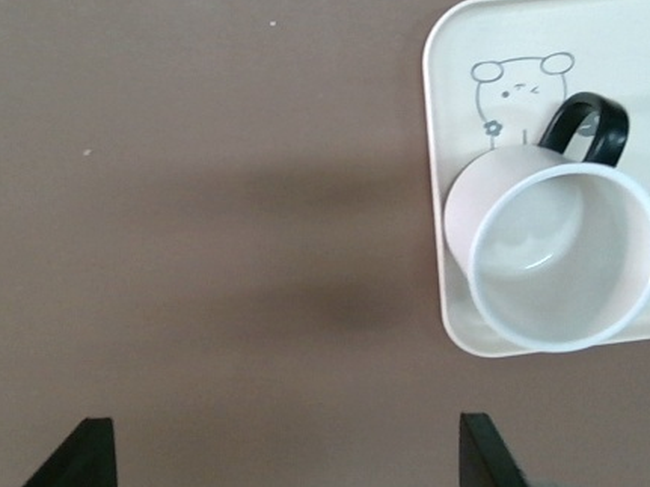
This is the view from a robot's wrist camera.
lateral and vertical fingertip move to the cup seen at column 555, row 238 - 15.2 cm right, 2.5 cm up
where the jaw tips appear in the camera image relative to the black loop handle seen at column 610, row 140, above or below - below
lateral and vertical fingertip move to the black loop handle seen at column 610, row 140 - 14.3 cm right, 8.3 cm up
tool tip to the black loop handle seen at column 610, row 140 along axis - 11.6 cm
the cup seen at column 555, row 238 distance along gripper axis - 20.1 cm
